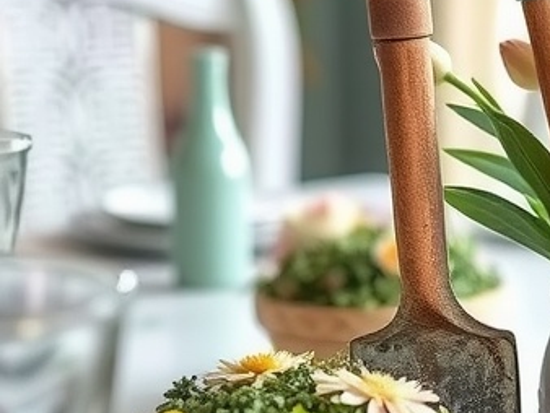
farther target (the rusty garden hand fork seen at x=414, y=161, the mint green glass bottle)	the mint green glass bottle
point-to-point distance the rusty garden hand fork seen at x=414, y=161–the mint green glass bottle seen at x=210, y=184	0.6 m
depth of the spot at x=90, y=335	1.2 m
3D distance between the spot at x=212, y=137 and the spot at x=36, y=301	0.9 m
distance between the spot at x=253, y=17 and the spot at x=90, y=335	1.5 m
nearer to lens (the spot at x=36, y=301 / the spot at x=253, y=17)	the spot at x=36, y=301
camera depth of the spot at x=212, y=137	2.2 m
